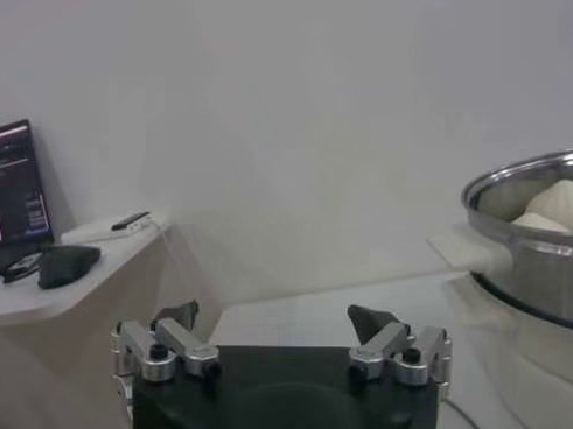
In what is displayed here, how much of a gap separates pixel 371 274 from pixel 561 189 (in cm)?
36.0

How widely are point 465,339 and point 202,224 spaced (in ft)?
1.575

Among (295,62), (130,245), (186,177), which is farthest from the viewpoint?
(186,177)

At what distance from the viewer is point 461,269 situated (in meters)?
0.327

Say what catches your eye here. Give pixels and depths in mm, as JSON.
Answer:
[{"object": "steamer", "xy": [550, 262], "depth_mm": 282}]

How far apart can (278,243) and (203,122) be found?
0.863 feet

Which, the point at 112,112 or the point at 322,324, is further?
the point at 112,112

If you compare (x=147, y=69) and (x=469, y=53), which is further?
(x=147, y=69)

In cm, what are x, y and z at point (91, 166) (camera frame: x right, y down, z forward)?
(-38.8, -9.6, 73.7)

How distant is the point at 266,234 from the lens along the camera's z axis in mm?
733

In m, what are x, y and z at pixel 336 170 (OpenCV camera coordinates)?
(0.088, -0.077, 0.691)

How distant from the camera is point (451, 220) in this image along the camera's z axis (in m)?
0.691

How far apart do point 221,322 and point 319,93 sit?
447 mm

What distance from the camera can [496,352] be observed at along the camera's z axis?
1.272ft

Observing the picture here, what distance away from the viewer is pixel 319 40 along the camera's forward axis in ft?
2.105

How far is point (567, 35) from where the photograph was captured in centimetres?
60.9

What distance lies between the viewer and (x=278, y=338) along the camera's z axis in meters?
0.623

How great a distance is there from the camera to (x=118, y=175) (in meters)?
0.735
